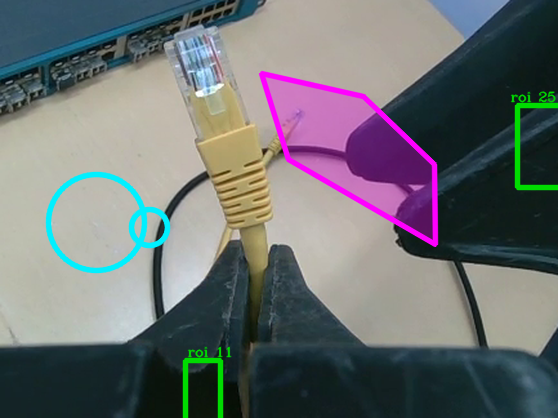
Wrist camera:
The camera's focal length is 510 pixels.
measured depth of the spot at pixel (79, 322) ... 31.9 cm
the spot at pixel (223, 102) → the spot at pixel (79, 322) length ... 26.0 cm
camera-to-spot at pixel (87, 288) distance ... 33.0 cm
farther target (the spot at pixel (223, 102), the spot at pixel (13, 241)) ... the spot at pixel (13, 241)
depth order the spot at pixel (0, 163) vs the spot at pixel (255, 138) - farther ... the spot at pixel (0, 163)
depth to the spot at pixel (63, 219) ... 34.5 cm
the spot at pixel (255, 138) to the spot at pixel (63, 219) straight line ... 27.6 cm
